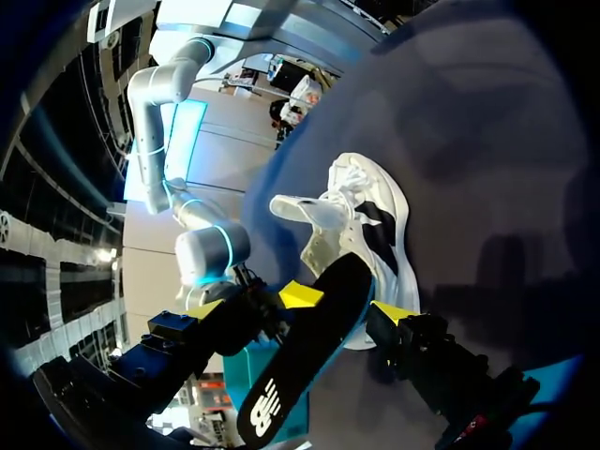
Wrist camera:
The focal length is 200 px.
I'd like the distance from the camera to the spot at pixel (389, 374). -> 211mm
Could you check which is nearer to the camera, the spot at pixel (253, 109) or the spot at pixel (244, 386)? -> the spot at pixel (244, 386)
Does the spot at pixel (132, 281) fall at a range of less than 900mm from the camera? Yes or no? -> no
